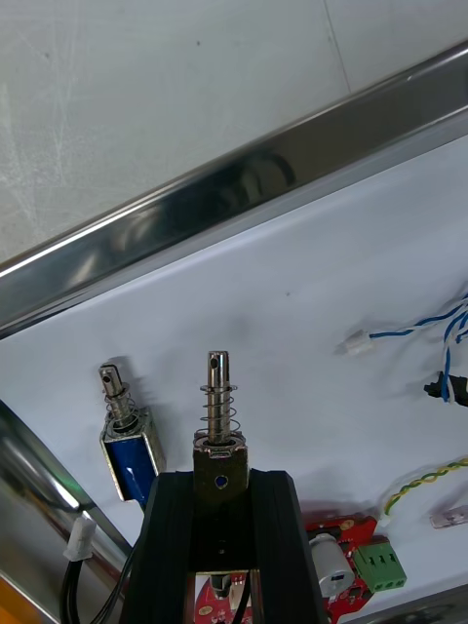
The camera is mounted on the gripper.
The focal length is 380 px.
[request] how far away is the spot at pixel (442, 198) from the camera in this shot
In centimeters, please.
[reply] The depth is 11.3 cm.
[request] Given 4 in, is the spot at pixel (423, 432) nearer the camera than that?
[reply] No
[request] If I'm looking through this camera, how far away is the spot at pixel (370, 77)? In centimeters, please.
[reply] Maybe 10.0 cm.
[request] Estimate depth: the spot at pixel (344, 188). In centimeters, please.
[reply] That's 11.0 cm.
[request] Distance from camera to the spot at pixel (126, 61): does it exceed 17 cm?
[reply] No
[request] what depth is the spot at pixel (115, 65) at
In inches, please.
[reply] The depth is 3.7 in.
